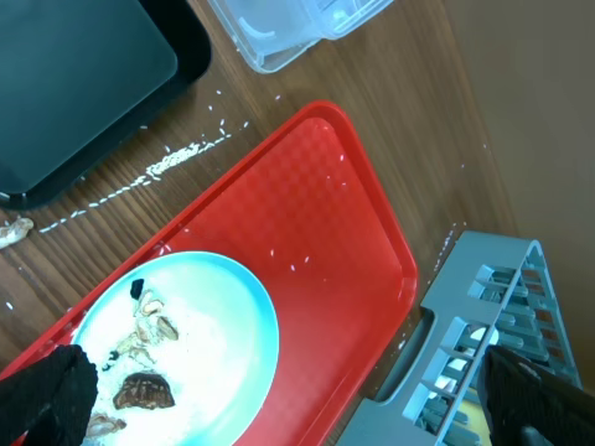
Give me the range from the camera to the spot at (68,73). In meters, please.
~0.274 meters

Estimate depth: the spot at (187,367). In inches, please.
~13.0 inches

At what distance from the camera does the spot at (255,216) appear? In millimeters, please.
~378 millimeters

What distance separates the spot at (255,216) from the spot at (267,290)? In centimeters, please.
~7.4 centimeters

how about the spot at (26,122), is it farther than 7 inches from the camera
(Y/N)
Y

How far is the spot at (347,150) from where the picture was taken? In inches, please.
~17.7 inches

